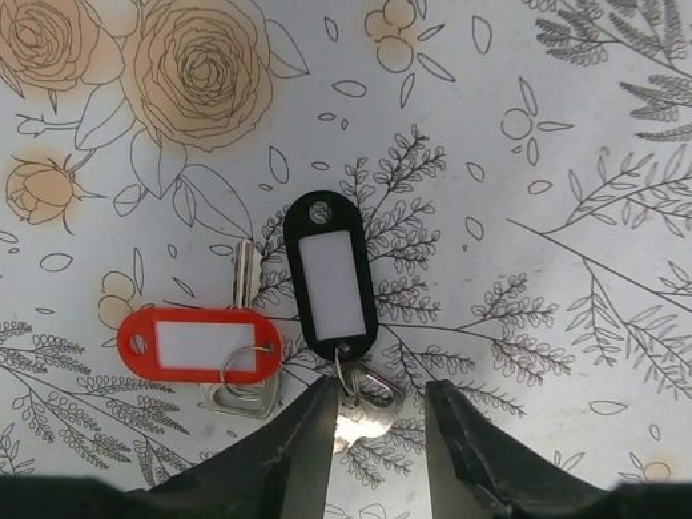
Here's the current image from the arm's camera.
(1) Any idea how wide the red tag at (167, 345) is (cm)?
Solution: My estimate is 2.2 cm.
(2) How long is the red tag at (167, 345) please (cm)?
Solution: around 4.9 cm
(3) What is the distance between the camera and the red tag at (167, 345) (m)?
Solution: Maybe 0.151 m.
